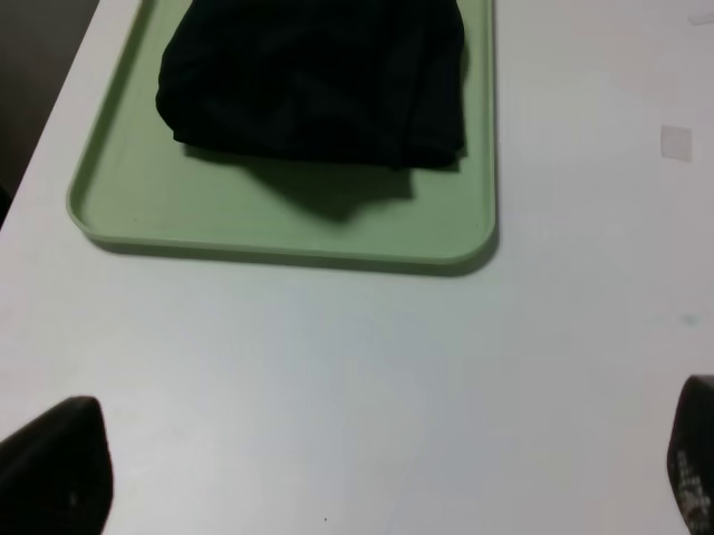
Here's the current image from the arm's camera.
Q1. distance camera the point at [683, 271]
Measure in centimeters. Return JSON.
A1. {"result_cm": 41.3}

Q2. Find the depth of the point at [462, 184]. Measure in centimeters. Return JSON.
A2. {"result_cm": 44.7}

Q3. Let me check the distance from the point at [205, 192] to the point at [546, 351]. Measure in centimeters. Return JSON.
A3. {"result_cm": 23.7}

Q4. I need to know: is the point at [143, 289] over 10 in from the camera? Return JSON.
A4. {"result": true}

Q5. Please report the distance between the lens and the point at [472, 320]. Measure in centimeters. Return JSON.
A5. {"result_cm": 39.9}

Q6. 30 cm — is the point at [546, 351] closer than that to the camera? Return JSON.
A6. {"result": false}

